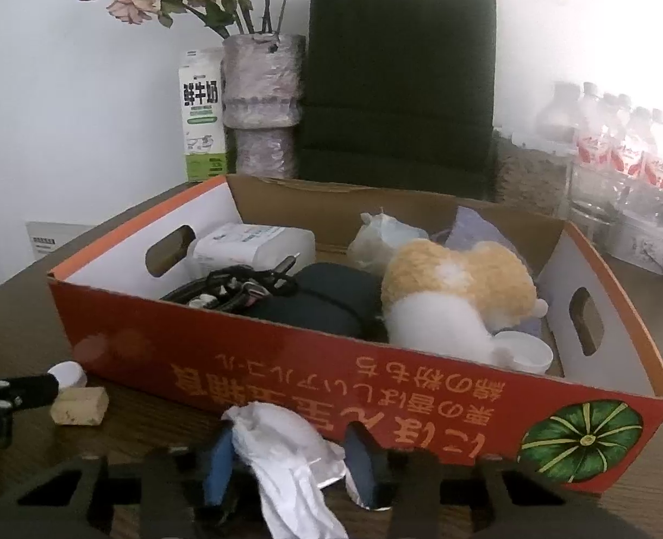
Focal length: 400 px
If I'm looking through this camera, how far away is the cork at <80, 406> (centimetres)?
18.6 cm
If I'm looking through this camera, how far away is the orange cardboard box at <345, 388> (centimetres)?
16.2 cm
If I'm looking through this camera, how far away is the spot at <567, 274> (centimetres)?
28.9 cm
If I'm looking through this camera, how far away is the plush toy at <454, 285> (centimetres)?
22.1 cm
If I'm looking through this camera, how far away is the crumpled white tissue at <286, 459> (centimetres)?
12.6 cm
If I'm looking through this camera, how far away is the spot at <98, 82> (centimetres)?
74.4 cm
The spot at <80, 311> is how far from the camera (centimetres)?
19.1 cm
Which sits closer to the camera, the spot at <338, 192> or the spot at <171, 1>, in this frame?
the spot at <338, 192>
